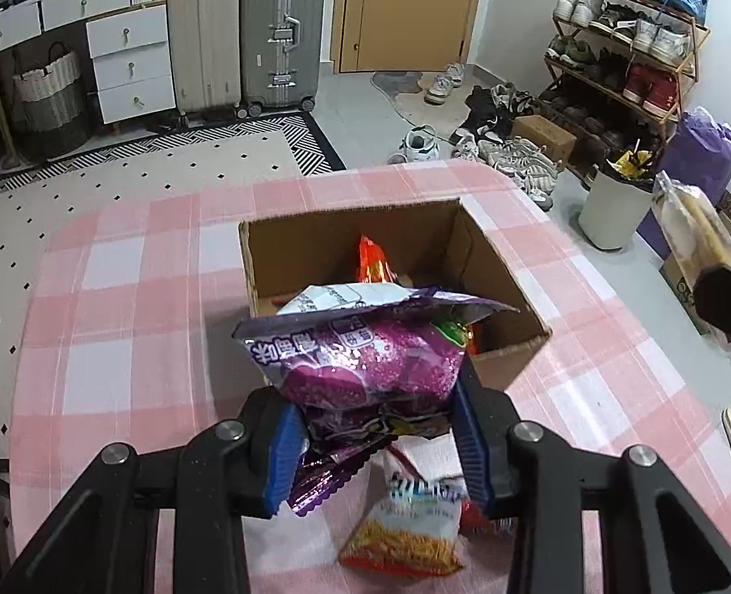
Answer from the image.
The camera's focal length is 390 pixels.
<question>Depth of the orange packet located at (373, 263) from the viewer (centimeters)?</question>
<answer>43 centimeters</answer>
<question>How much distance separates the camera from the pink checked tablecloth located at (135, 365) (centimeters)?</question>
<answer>40 centimeters</answer>
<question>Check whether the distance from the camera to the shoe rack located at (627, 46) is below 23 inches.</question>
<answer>no</answer>
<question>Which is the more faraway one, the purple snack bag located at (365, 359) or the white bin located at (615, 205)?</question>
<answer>the white bin</answer>
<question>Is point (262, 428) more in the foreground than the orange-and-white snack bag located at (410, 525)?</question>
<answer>yes</answer>
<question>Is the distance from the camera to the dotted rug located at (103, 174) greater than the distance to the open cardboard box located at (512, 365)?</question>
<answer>yes</answer>
